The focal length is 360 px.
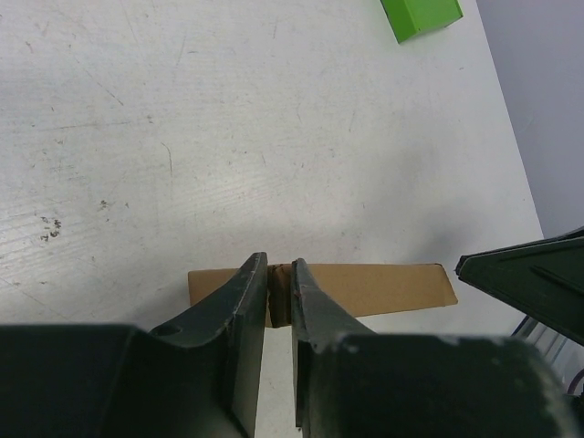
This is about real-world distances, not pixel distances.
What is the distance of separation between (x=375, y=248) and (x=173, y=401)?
0.281 meters

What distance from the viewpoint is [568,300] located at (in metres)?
0.182

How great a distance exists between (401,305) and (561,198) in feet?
1.841

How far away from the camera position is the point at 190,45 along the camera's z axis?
23.3 cm

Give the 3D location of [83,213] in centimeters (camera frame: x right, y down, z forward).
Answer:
(-10.5, -0.5, 18.0)

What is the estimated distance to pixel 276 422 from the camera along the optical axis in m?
0.229

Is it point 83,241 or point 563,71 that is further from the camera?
point 563,71

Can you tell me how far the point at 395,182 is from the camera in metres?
0.347

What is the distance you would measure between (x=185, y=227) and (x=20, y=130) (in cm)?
9.2

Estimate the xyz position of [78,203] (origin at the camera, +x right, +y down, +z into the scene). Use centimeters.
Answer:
(-10.7, -1.0, 17.9)

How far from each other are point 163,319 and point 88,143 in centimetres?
10.2

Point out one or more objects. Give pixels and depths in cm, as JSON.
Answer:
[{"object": "box", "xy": [383, 287], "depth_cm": 18.5}]

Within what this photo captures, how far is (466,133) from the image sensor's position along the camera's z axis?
0.458 metres

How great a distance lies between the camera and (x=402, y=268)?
0.197 m

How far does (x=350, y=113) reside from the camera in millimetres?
322

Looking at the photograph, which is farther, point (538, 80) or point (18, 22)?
point (538, 80)

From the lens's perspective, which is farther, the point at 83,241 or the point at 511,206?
the point at 511,206

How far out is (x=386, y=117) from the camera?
0.355m
